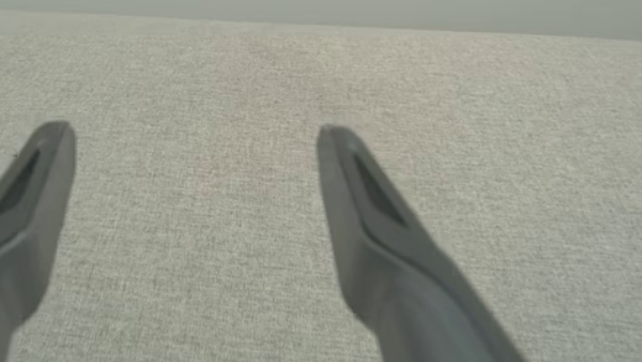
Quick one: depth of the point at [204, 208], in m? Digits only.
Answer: 0.273
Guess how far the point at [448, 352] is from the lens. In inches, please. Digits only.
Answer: 3.0
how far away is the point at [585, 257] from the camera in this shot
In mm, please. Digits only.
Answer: 289
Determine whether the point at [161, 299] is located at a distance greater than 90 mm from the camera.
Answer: yes
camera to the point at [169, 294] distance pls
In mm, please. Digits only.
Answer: 239
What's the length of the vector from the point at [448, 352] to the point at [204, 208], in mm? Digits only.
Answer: 208
